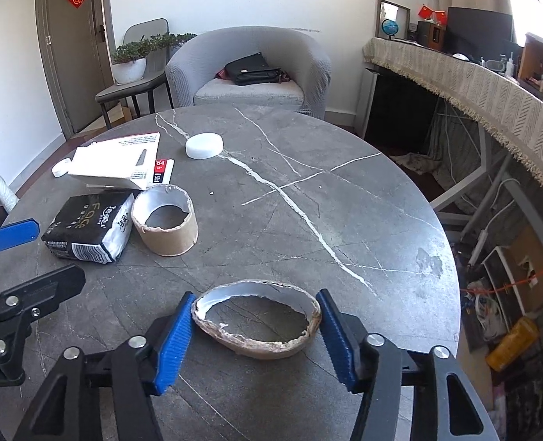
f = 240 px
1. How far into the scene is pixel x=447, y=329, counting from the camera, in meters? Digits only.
0.11
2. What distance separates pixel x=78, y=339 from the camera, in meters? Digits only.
0.09
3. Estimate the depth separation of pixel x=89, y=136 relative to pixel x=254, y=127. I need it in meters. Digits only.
1.08
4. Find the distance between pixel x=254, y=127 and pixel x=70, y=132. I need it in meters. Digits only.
2.46
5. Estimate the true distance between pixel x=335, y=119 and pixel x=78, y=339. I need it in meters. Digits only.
1.75
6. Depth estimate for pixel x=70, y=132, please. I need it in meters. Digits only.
1.60
